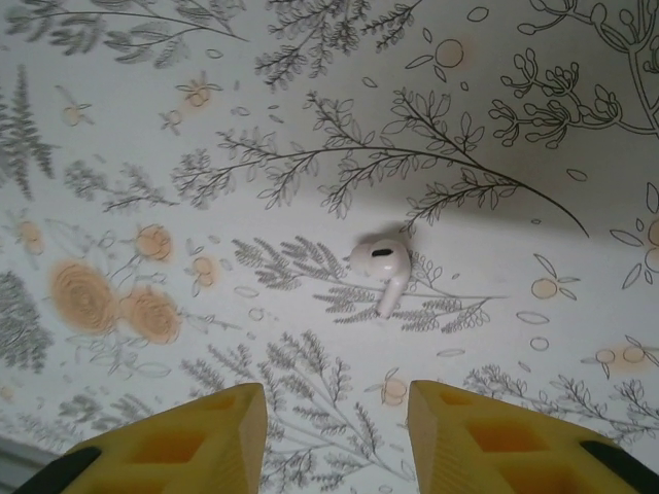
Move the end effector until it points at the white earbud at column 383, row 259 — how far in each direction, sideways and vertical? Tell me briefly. Go 1.7 centimetres to the right and 0.7 centimetres up.
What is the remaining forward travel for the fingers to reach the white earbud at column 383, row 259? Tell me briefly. Roughly 5.8 centimetres.
